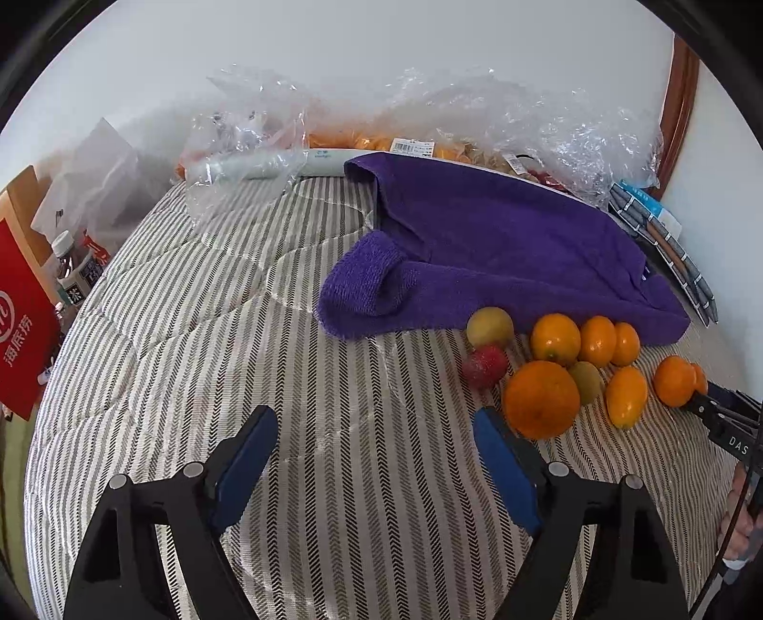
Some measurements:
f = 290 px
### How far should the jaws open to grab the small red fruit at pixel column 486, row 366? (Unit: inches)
0.9 in

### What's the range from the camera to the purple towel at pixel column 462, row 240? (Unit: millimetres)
231 mm

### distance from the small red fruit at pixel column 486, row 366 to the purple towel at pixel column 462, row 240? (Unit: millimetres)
133 mm

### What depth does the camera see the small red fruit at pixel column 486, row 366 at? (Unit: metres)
0.139 m

